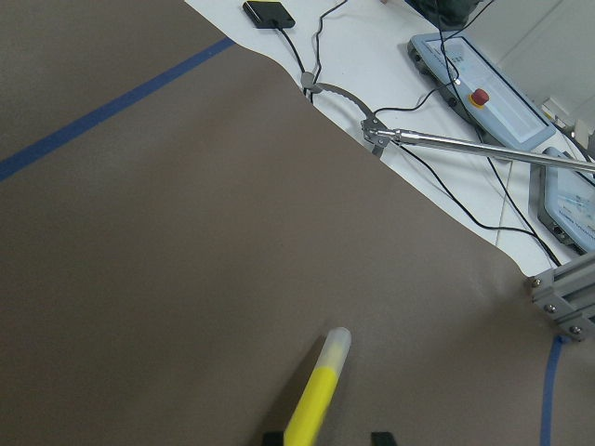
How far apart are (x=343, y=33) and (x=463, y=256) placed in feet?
1.662

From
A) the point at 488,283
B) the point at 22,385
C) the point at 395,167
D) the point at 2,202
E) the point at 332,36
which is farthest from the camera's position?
the point at 332,36

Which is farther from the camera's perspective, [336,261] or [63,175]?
[336,261]

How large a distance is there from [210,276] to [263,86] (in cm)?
20.0

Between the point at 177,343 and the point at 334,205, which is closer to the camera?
the point at 177,343

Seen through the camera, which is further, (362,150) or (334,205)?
(362,150)

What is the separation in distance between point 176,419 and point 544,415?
28.5 centimetres

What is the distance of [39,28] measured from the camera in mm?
308

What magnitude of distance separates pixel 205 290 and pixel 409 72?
2.164 ft

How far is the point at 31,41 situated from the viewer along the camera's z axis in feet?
0.980

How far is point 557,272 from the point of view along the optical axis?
390 millimetres

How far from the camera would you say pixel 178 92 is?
338mm

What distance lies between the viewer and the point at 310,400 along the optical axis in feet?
0.750

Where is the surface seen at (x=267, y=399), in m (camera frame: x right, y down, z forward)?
(-0.017, 0.099, 0.244)

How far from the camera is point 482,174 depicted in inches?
27.95

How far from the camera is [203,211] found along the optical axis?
291mm

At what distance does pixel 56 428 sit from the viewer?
0.193m

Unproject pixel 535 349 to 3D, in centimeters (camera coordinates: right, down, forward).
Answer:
(20.5, 10.8, 37.1)

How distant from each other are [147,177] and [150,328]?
0.103 meters

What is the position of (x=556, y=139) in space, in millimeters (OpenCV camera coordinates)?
(564, -185, 937)

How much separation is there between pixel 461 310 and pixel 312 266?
13.9 centimetres

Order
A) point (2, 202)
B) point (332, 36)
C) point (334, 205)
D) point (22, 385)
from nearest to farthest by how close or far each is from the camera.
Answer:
1. point (22, 385)
2. point (2, 202)
3. point (334, 205)
4. point (332, 36)

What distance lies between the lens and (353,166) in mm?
391
